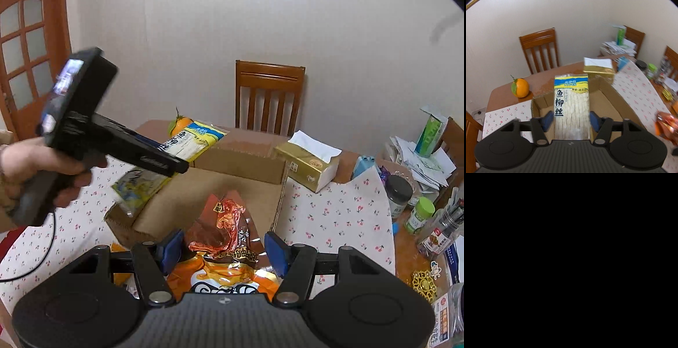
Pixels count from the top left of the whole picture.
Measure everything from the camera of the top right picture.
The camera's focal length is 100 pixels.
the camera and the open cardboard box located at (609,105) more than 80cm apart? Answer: No.
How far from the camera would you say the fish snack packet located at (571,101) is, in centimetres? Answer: The fish snack packet located at (571,101) sits about 15.9cm away.
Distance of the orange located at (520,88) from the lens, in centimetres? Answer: 35.1cm or so.
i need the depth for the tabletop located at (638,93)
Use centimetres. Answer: Maybe 35.5cm.
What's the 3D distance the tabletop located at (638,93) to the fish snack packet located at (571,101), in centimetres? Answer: Somewhere around 35.0cm.
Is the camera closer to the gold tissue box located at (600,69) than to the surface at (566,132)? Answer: No.
